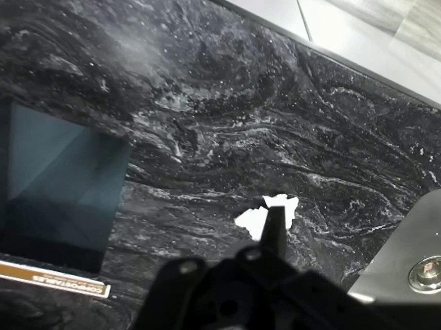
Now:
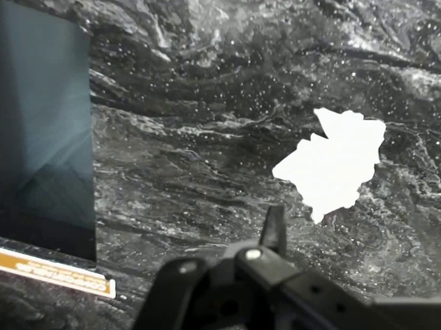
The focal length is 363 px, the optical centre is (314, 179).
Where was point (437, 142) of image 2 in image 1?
[325, 207]
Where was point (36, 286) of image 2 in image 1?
[43, 292]
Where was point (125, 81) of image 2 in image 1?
[150, 170]
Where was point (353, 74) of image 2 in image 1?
[282, 174]
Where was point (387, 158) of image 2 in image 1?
[299, 214]
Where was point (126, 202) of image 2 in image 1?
[133, 235]
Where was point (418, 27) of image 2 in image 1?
[316, 156]
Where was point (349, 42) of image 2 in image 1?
[281, 160]
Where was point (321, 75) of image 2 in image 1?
[266, 174]
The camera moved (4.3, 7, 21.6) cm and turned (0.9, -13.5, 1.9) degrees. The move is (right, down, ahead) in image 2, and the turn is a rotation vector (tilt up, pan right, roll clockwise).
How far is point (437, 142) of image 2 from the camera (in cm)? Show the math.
Same point in image 1: (325, 207)
Lens distortion: small
With the camera's turn undone = (325, 207) rotated by (-0.9, 13.5, -1.9) degrees = (414, 212)
Disparity in y = 212 - 142 = 70 px
Pixels from centre = 212 - 179 = 33 px
Depth = (focal length * move down - pixels from centre * move ahead) / disparity = (363 * 7 - 33 * 21.6) / 70 = (2541 - 712.8) / 70 = 1828.2 / 70 = 26.1 cm
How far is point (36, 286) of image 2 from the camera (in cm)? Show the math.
Same point in image 1: (43, 292)
Lens distortion: small
With the camera's turn undone = (43, 292) rotated by (-0.9, 13.5, -1.9) degrees = (160, 290)
Disparity in x = 160 - 36 = 124 px
Pixels from centre = 160 - 314 = -154 px
Depth = (focal length * move right - pixels from centre * move ahead) / disparity = (363 * 4.3 - (-154) * 21.6) / 124 = (1560.9 - (-3326.4)) / 124 = 4887.3 / 124 = 39.4 cm
